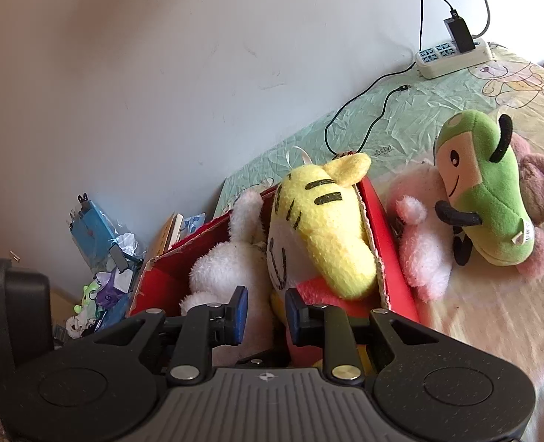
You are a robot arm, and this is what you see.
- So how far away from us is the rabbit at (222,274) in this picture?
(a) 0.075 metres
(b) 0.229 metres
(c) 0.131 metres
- b
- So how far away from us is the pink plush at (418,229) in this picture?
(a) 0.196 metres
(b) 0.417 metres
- a
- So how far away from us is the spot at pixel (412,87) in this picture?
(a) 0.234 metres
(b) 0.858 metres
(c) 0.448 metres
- c
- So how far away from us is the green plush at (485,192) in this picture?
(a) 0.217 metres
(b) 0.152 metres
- b
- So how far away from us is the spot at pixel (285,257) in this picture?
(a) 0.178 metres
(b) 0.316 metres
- a
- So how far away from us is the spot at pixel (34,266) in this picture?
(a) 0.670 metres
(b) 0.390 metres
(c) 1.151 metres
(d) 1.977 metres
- c
